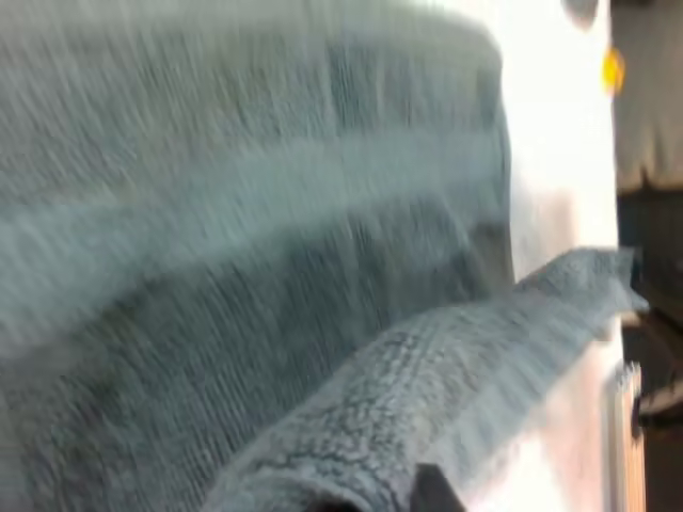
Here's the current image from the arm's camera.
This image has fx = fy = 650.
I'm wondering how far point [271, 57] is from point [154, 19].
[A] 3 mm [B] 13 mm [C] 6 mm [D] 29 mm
[D]
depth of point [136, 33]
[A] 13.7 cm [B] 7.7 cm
[A]
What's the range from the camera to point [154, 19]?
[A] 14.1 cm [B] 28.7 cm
[A]
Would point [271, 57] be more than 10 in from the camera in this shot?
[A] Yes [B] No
[B]
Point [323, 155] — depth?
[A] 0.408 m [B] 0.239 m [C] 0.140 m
[C]
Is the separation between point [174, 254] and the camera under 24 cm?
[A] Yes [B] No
[A]
